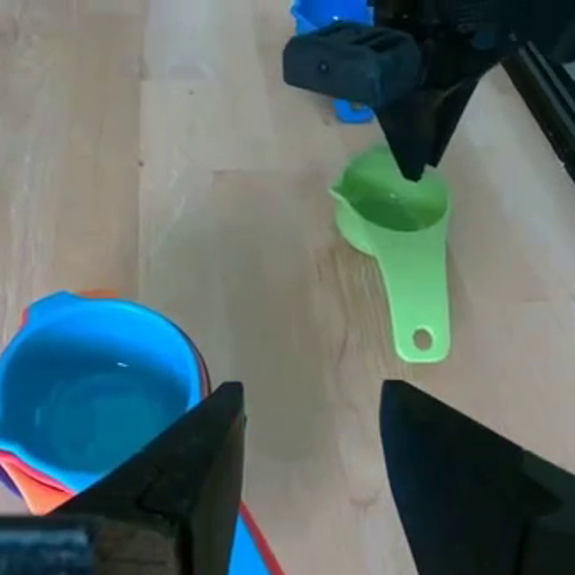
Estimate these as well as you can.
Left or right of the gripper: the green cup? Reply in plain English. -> My answer: right.
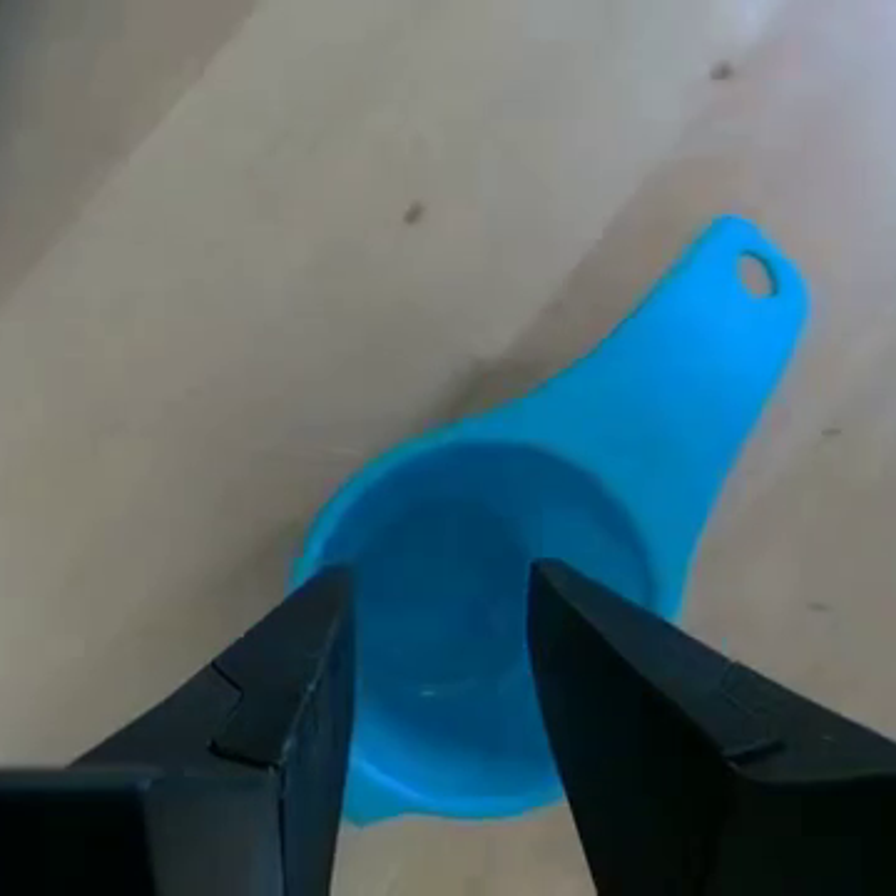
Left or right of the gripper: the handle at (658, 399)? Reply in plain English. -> My answer: right.
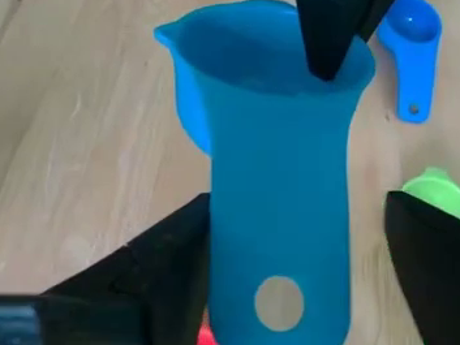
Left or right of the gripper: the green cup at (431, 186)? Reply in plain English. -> My answer: right.
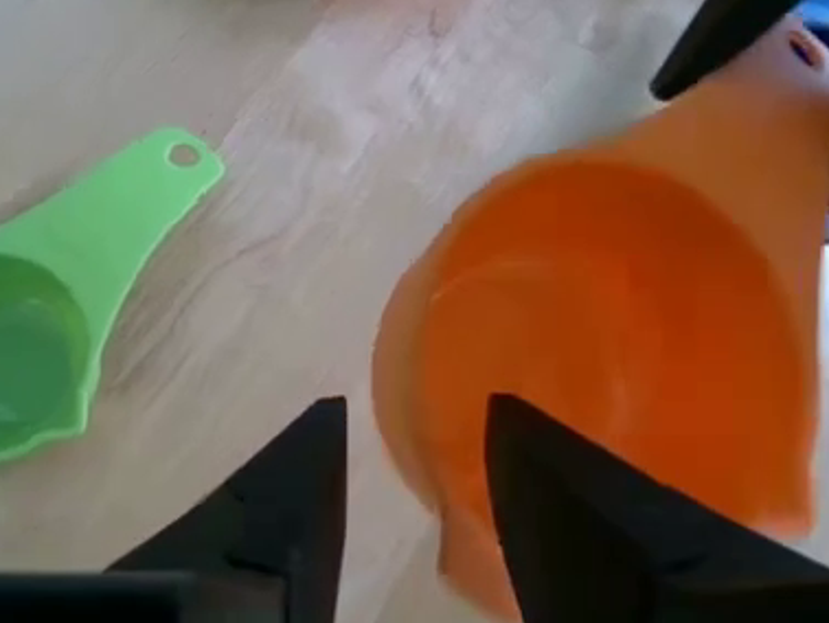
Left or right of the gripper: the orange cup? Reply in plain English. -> My answer: right.
